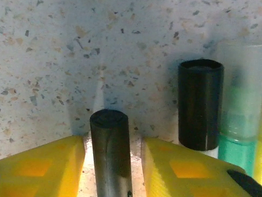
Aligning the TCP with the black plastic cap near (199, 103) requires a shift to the right.
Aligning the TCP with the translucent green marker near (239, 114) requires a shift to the right.
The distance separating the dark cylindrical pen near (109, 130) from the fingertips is 0.8 in.
